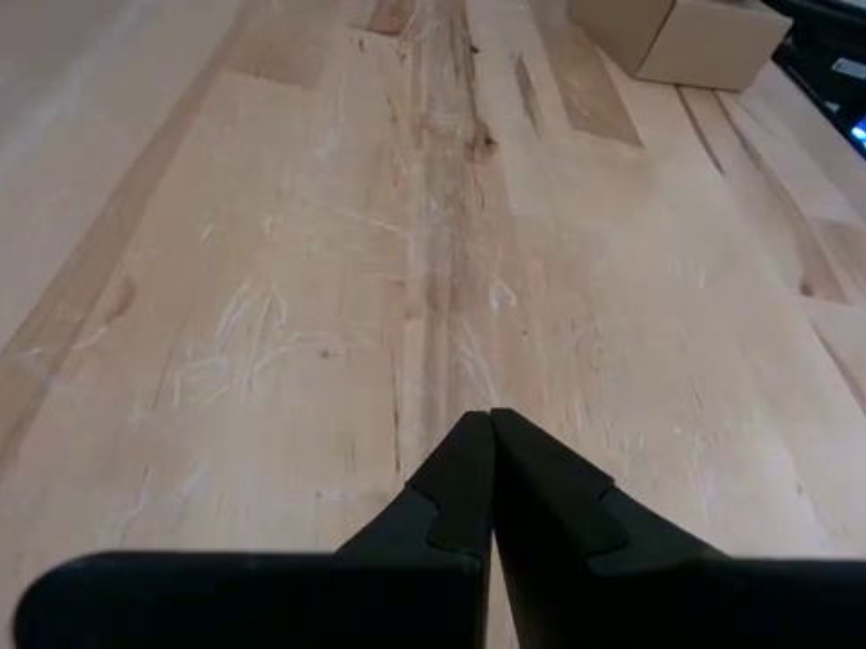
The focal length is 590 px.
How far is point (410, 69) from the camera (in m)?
0.314
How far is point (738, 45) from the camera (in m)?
0.378
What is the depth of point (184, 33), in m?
0.284
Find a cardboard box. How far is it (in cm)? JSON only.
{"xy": [679, 42], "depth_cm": 36.5}
